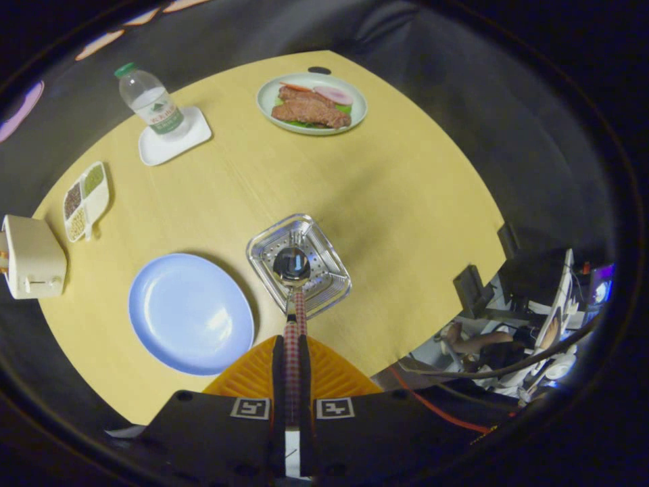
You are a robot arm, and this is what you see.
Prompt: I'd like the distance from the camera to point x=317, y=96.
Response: 33.7 cm.

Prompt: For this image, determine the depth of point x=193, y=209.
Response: 29.4 cm.

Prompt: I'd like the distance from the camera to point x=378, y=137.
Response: 36.4 cm.

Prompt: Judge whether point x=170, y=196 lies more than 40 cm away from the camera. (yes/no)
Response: No.

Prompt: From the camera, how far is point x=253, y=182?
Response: 31.7 cm.

